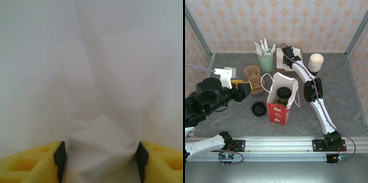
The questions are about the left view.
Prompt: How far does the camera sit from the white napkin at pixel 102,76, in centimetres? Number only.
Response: 9.6

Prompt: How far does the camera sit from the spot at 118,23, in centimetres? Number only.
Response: 11.1

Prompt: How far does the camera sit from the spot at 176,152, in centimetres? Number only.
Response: 7.1

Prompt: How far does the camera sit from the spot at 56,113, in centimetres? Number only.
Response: 9.2

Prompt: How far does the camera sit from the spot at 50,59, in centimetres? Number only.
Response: 10.1

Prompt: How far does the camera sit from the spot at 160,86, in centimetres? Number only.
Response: 9.2

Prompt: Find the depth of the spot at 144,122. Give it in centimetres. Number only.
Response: 8.7

